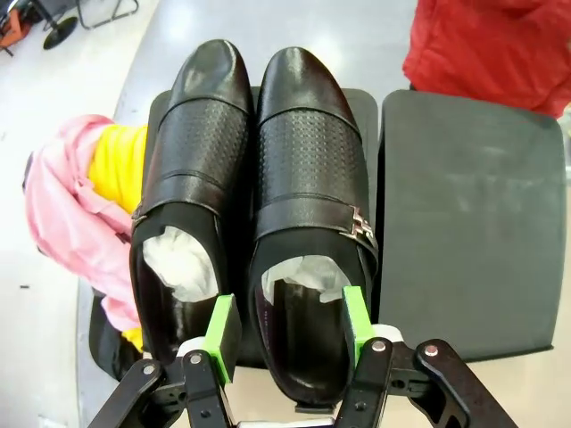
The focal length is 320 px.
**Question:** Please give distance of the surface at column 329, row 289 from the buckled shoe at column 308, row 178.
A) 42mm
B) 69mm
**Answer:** B

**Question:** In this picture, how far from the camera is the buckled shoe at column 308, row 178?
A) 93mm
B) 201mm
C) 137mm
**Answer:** B

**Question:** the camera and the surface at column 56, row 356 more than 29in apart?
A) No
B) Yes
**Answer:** B

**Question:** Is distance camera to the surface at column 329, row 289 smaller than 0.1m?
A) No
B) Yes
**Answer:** A

